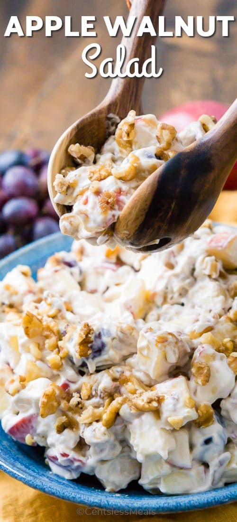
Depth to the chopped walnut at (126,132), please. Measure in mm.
Approximately 459 millimeters.
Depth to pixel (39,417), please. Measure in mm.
Approximately 468 millimeters.
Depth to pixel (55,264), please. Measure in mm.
Approximately 568 millimeters.
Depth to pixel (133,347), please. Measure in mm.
Approximately 478 millimeters.
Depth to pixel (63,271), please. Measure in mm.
Approximately 555 millimeters.
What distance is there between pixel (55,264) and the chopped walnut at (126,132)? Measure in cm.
Approximately 13.4 centimeters.
